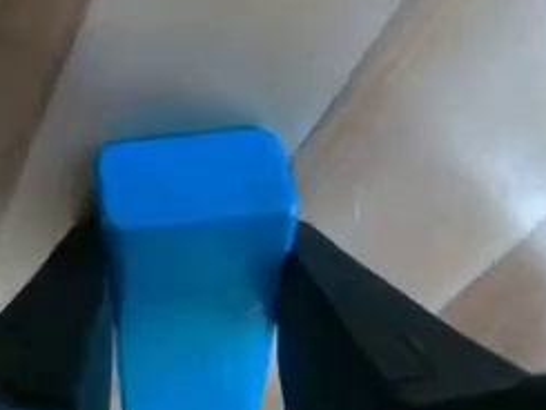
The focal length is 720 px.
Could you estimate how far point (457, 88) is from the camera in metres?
0.10

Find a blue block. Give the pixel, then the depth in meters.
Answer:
(192, 290), 0.097 meters

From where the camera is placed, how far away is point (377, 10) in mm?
86

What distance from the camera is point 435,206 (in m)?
0.12

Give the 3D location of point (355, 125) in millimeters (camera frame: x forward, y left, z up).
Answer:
(101, -10, 11)

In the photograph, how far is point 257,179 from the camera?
0.301ft

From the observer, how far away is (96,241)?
96 mm

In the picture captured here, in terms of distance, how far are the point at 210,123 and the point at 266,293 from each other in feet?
0.08

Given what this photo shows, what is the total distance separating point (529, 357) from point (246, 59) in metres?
0.11

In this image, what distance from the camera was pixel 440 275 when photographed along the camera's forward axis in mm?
137

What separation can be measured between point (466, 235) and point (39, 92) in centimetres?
7.7

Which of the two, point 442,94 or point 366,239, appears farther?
point 366,239

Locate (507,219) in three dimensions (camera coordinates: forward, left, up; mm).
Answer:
(128, -36, -2)

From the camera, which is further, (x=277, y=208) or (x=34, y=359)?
(x=277, y=208)

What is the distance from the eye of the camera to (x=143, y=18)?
0.256 feet

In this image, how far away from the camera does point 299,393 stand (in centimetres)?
8.5

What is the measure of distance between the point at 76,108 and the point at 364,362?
0.04 meters

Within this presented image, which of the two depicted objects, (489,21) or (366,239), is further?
(366,239)
